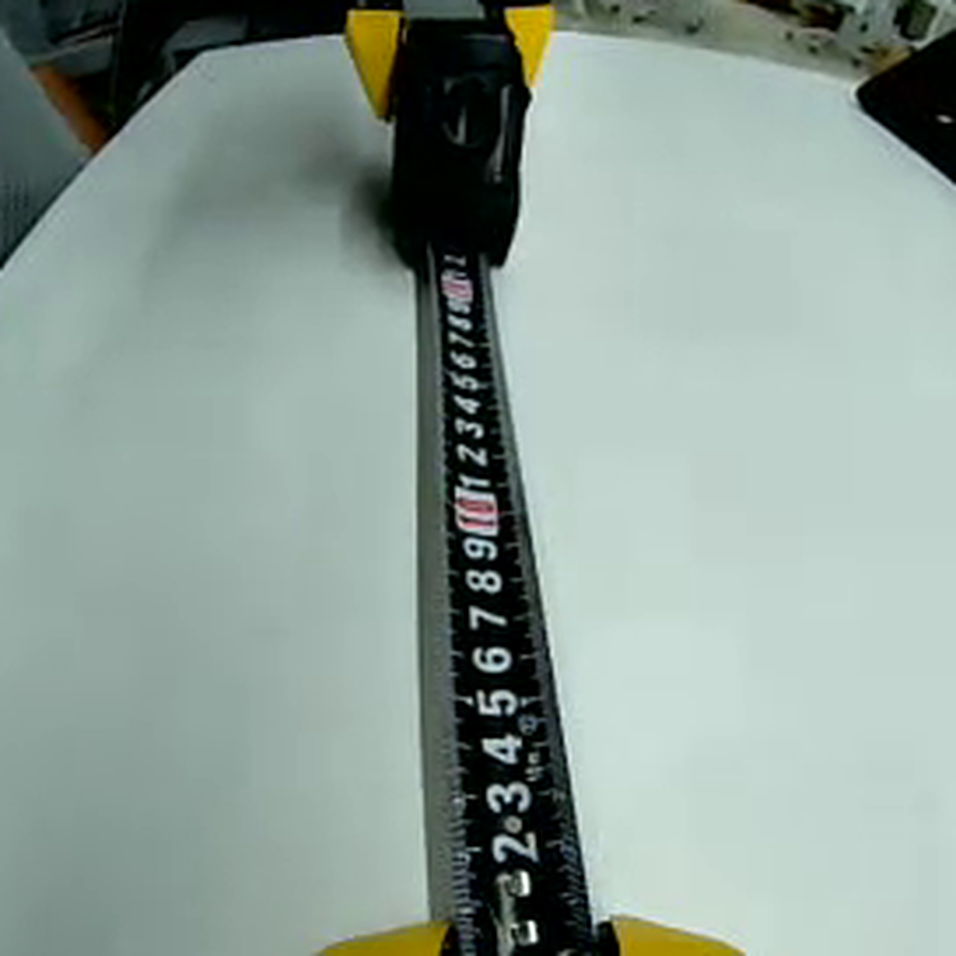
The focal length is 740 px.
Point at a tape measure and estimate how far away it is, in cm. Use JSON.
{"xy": [516, 901], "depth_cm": 11.8}
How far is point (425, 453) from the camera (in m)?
0.194
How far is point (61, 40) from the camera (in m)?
0.780
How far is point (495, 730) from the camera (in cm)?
14.0
